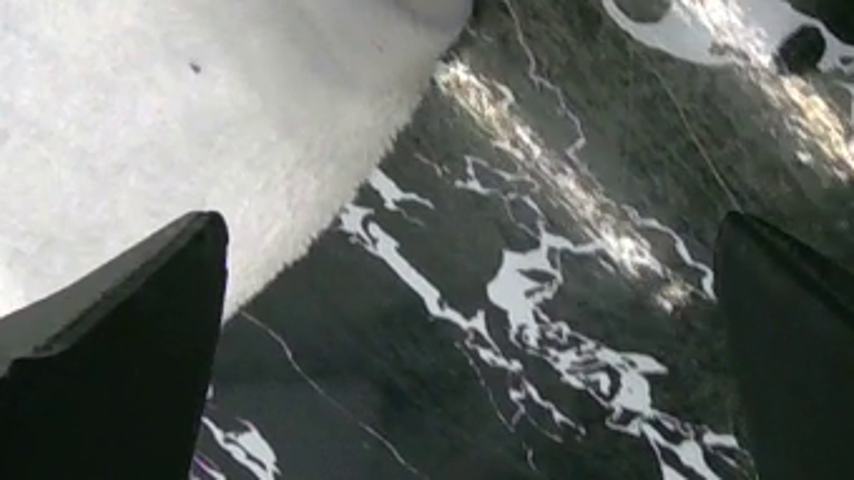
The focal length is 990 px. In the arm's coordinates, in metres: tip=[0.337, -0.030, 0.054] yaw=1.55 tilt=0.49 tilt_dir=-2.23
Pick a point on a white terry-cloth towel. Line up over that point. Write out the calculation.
White terry-cloth towel: pixel (8, 11)
Spot straight below the gripper: (559, 95)
Offset right in the image ≈ -0.123 m
Offset up in the image ≈ -0.002 m
Image right, in the arm's axes = (cos(yaw), sin(yaw)) = (cos(1.55), sin(1.55)) = (0.021, 1.000)
Image up, in the arm's axes = (-sin(yaw), cos(yaw)) = (-1.000, 0.021)
Move = offset right * image right + offset up * image up = -0.123 * (0.021, 1.000) + (-0.002) * (-1.000, 0.021) = (-0.001, -0.123) m
Target = tip + move = (0.337, -0.030) + (-0.001, -0.123) = (0.336, -0.153) m
Distance to move = sqrt((-0.001)^2 + (-0.123)^2) = 0.123 m
Already lined up (within 0.02 m)? 0.123 >= 0.02, so no
